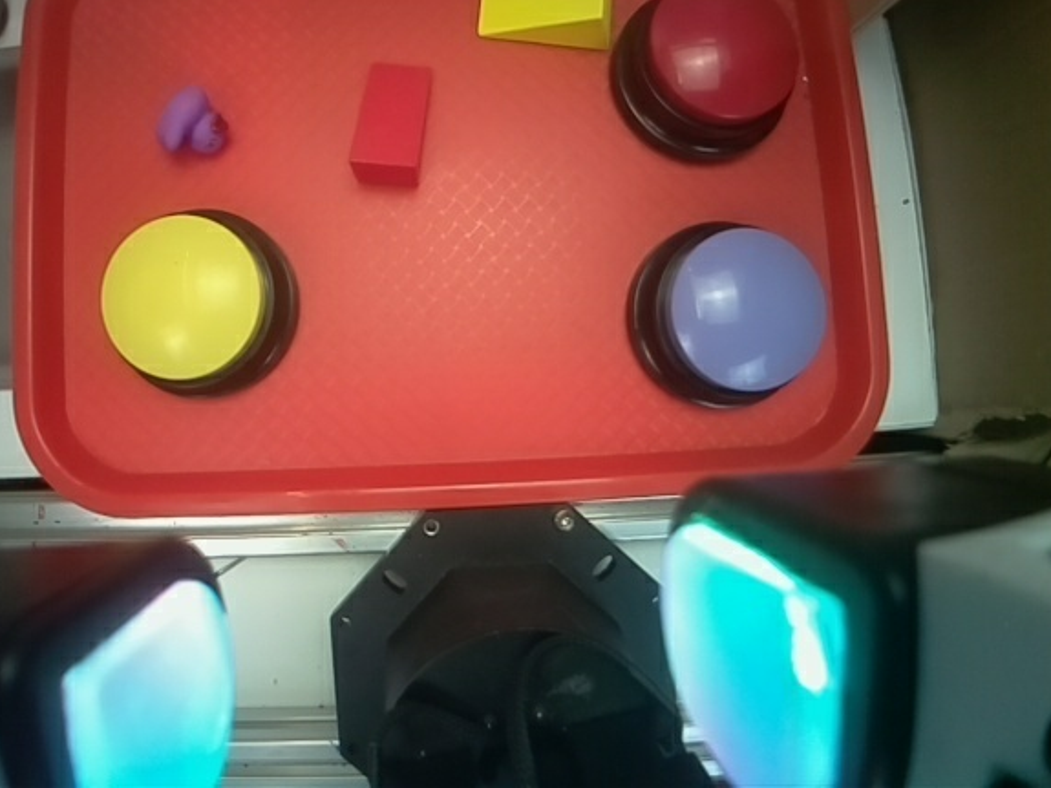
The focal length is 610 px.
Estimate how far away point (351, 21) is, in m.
0.300
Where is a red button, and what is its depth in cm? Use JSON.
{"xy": [711, 55], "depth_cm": 25.8}
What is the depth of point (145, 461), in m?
0.292
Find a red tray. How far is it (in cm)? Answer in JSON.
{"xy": [450, 441], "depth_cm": 29.2}
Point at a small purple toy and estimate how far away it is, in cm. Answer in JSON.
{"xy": [192, 123], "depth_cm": 27.9}
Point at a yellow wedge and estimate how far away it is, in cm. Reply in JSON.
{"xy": [549, 6], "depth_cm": 28.2}
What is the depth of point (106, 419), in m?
0.292
